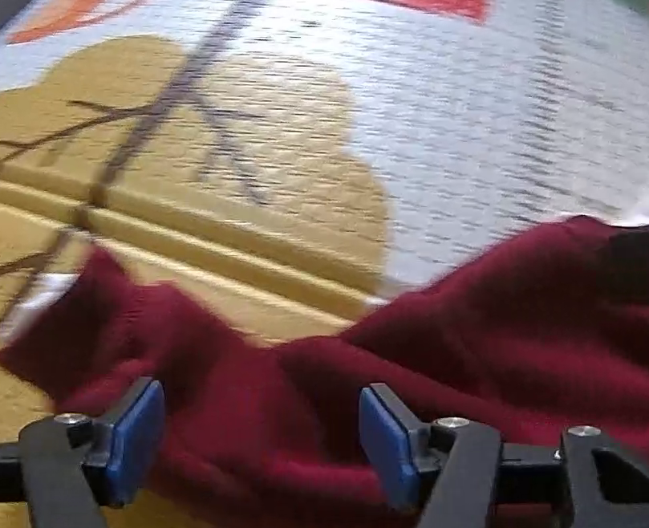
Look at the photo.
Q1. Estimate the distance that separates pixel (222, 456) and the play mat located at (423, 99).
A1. 0.283 m

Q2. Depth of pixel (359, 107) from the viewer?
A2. 0.382 m

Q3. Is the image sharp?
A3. No, the image looks soft and blurry, especially across the textured surface.

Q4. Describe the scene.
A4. A crumpled maroon cloth item lies on a textured, padded-looking surface printed with a tan tree shape and dark branches on white. Black gripper parts with blue pads are visible along the bottom edge.

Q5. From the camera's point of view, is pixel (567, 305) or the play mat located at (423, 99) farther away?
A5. the play mat located at (423, 99)

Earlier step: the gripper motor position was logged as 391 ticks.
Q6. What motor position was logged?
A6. The logged gripper motor position was 391 ticks.

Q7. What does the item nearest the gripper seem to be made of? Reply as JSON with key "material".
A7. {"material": "fabric"}

